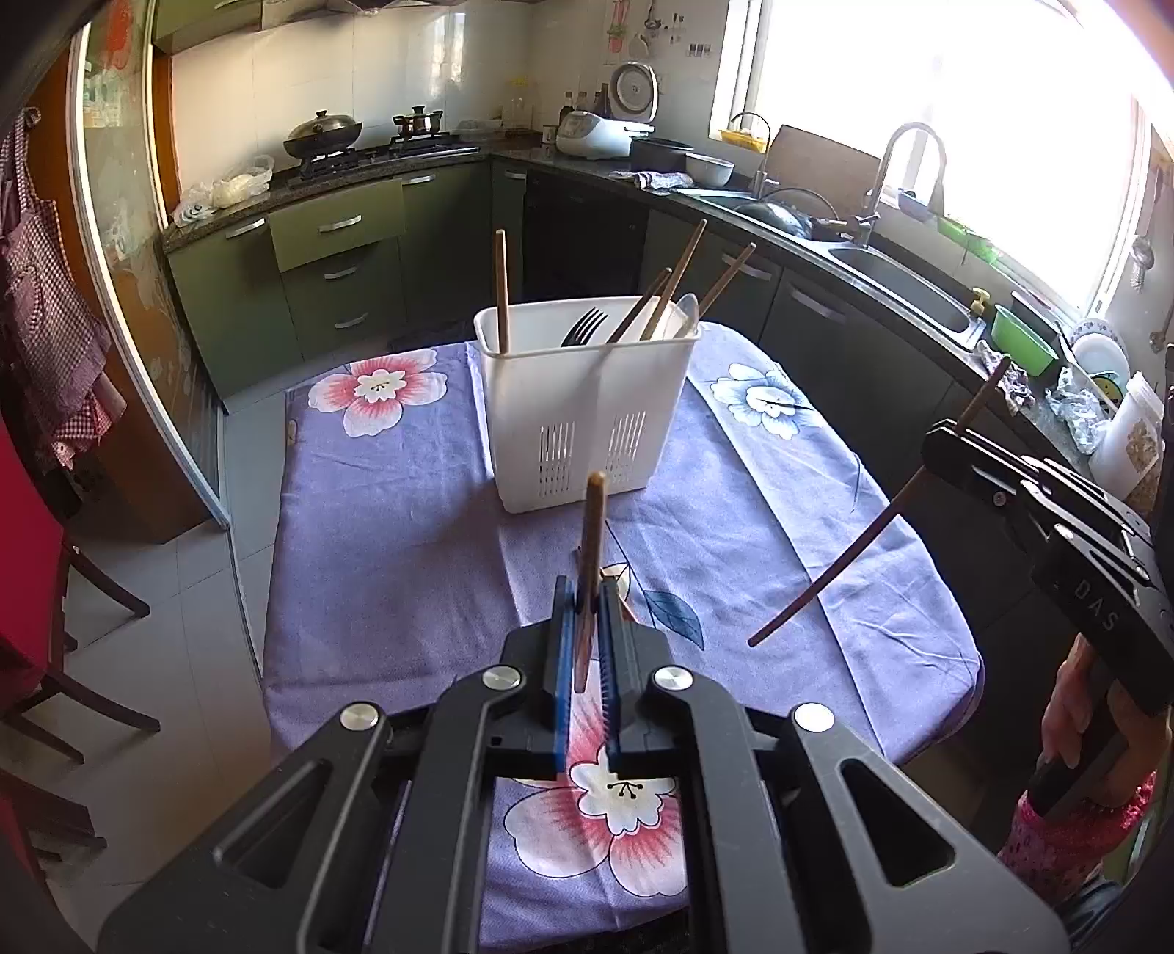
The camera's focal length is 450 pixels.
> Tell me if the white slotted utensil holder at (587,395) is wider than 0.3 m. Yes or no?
No
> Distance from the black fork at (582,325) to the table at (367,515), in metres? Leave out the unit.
0.234
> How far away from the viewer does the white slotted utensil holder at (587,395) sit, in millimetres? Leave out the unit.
289
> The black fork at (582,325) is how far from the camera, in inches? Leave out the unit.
12.1
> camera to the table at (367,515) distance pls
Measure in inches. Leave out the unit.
13.8
